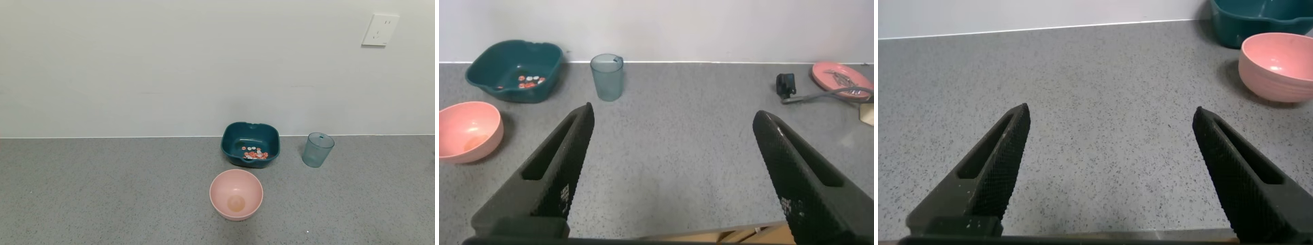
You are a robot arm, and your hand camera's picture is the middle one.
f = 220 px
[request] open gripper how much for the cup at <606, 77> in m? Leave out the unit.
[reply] 0.077
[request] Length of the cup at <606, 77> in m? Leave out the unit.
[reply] 0.128
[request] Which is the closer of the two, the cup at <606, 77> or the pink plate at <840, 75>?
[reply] cup
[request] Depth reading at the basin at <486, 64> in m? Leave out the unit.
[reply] 0.597
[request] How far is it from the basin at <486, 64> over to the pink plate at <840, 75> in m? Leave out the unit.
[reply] 1.163
